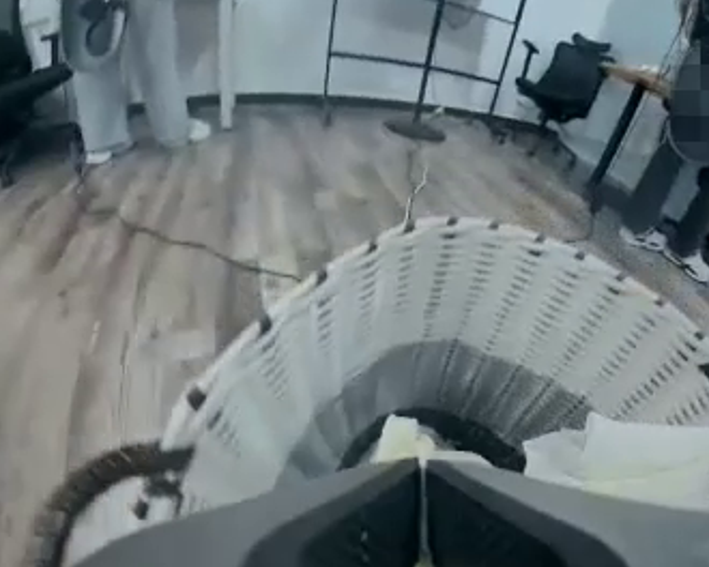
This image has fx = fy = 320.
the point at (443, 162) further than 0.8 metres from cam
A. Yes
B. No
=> A
